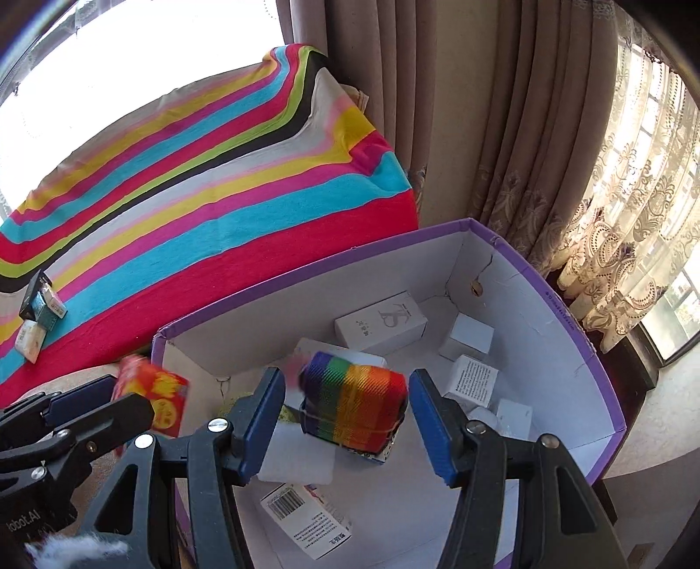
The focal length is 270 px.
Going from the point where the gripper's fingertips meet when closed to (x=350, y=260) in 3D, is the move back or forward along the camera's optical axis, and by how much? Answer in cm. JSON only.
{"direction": "forward", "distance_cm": 8.3}

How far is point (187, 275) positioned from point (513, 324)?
0.309 m

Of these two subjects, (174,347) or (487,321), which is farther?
(487,321)

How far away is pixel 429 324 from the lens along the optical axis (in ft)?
0.959

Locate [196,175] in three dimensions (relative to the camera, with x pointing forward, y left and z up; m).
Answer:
(0.347, 0.235, 0.203)

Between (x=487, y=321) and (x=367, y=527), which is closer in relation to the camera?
(x=367, y=527)

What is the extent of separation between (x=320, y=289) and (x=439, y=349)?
139 millimetres

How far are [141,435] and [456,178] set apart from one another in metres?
0.913

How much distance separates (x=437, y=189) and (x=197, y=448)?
859 millimetres

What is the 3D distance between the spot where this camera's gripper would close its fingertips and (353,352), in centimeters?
10.0

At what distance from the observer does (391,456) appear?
21.4 centimetres

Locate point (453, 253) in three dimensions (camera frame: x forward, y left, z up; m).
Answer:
(0.257, -0.111, 0.051)

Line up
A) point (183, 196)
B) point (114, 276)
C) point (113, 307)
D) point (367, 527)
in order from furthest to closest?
1. point (183, 196)
2. point (114, 276)
3. point (113, 307)
4. point (367, 527)

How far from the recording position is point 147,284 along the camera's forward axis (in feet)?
0.697

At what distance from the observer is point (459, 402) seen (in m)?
0.210

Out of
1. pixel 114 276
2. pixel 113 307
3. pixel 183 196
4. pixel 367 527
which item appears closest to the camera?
pixel 367 527

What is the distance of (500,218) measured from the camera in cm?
74.0

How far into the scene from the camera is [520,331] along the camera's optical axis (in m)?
0.216

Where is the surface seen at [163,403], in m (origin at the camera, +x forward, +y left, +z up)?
(0.124, 0.106, -0.058)

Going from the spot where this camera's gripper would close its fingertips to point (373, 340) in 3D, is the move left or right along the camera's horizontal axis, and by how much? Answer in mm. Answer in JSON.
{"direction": "right", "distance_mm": 26}

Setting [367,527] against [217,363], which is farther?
[217,363]

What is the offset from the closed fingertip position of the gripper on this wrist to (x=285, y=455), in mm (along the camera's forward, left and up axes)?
(35, 42, -70)

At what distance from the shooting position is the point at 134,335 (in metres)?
0.179

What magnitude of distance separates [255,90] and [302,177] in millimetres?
354

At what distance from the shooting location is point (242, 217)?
256mm

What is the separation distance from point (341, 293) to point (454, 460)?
0.187 m

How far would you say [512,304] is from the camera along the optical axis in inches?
8.61
